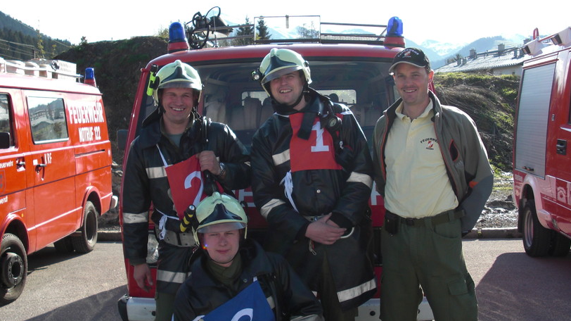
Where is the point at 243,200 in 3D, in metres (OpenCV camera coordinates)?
(-0.28, 0.27, 3.56)

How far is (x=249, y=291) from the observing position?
2.74m

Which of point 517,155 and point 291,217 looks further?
point 517,155

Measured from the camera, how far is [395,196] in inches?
121

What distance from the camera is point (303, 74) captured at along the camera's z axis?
10.2 feet

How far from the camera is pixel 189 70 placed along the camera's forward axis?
3.16 m

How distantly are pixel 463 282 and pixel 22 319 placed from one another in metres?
4.02

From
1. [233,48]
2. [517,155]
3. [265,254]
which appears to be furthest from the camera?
[517,155]

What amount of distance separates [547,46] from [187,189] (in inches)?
210

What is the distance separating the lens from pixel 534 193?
643cm

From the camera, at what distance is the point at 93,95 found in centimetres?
823

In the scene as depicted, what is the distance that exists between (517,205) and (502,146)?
357 inches

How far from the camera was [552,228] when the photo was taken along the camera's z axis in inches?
240

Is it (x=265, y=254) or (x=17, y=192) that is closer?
(x=265, y=254)

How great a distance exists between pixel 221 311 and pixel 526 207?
535 cm

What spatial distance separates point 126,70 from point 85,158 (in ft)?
36.7

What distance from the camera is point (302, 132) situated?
3.04m

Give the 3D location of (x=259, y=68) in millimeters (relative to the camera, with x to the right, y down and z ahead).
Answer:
(-152, -541, 3136)

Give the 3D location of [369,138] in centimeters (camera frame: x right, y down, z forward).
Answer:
(67, -18, 428)

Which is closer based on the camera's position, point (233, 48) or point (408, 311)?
point (408, 311)

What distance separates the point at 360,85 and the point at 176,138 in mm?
1967

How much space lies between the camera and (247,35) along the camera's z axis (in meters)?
5.52

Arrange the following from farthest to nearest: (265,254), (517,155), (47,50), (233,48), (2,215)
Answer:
(47,50)
(517,155)
(2,215)
(233,48)
(265,254)
